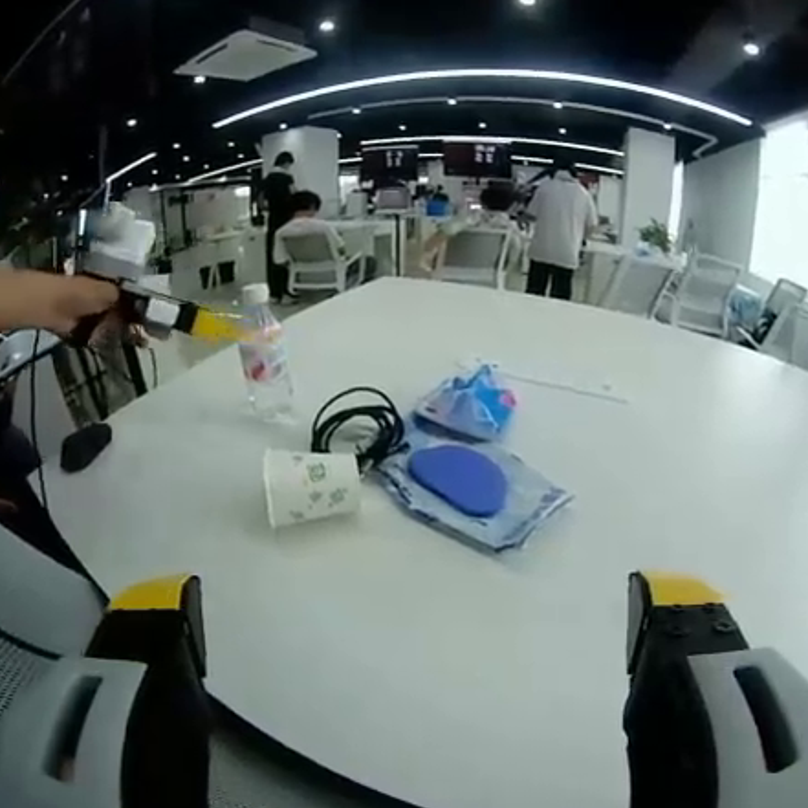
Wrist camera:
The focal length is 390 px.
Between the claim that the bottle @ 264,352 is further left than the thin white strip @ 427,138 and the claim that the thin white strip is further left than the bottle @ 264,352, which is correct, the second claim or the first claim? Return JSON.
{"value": "the first claim"}

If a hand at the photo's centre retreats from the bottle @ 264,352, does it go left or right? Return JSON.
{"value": "right"}

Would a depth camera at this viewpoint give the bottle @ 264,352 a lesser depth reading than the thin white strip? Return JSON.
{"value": "yes"}

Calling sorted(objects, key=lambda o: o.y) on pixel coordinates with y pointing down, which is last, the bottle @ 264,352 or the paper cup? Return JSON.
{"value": "the paper cup"}

